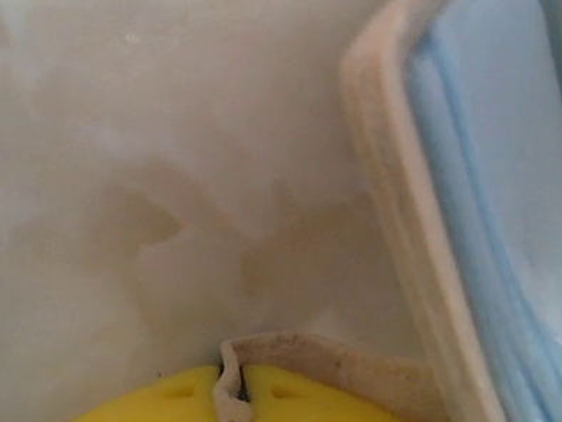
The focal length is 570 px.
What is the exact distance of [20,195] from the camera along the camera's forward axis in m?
0.074

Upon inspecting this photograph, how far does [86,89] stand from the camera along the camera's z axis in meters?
0.075

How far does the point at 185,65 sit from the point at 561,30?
7.1cm

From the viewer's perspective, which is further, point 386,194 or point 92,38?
point 386,194

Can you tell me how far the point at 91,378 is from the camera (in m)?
0.084

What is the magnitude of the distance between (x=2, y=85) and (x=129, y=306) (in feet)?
0.120

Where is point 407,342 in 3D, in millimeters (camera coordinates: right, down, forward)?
(24, 25, 111)

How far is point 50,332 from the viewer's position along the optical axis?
80mm

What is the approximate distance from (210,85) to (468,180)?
4.4 centimetres

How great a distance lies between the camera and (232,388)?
8.2cm

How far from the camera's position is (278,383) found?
84 mm

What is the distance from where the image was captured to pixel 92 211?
0.079 m

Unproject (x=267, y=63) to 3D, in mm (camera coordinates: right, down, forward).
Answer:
(-2, -23, 87)

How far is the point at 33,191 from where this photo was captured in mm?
75

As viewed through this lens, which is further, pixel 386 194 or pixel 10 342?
pixel 386 194

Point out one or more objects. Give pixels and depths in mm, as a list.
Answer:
- card holder (526, 198): 105 mm

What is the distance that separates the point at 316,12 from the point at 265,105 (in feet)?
0.055

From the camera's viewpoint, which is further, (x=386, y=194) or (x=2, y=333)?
(x=386, y=194)
